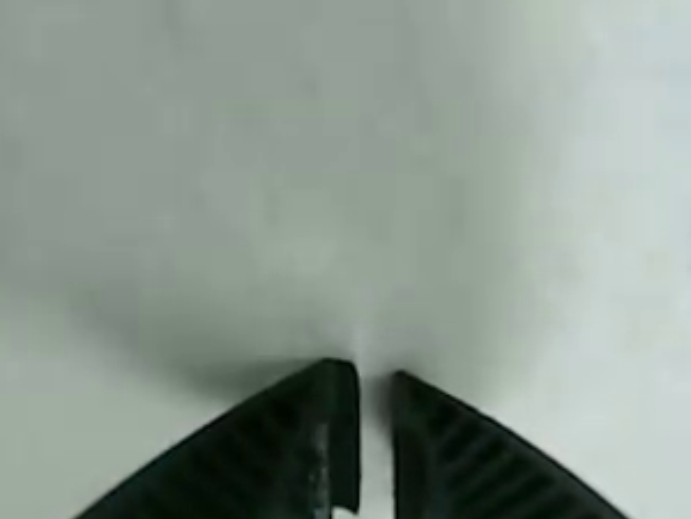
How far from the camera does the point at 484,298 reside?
0.121 meters

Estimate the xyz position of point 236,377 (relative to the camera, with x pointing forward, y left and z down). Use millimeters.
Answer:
(128, 13, 14)

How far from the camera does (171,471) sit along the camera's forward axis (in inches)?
4.22

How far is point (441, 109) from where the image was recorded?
11.1cm

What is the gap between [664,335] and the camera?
122mm

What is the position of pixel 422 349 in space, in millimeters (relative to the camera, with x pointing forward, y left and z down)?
(125, -9, 11)

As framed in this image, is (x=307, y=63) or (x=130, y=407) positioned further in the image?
(x=130, y=407)

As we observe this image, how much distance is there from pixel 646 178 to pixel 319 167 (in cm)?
3.6

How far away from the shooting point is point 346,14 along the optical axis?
0.350ft

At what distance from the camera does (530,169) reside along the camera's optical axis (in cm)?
11.4

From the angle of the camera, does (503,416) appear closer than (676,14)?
No

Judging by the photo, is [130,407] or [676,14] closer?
[676,14]

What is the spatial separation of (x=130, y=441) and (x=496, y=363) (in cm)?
4.7

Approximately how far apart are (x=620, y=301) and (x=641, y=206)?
0.040ft

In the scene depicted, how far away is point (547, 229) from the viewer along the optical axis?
4.60 inches

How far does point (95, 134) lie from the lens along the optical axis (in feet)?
0.375

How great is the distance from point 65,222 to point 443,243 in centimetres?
4.3

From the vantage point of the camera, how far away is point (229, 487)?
10.5 centimetres

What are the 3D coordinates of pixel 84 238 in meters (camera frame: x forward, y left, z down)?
(0.120, 0.030, -0.002)

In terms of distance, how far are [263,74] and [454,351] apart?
1.59 inches
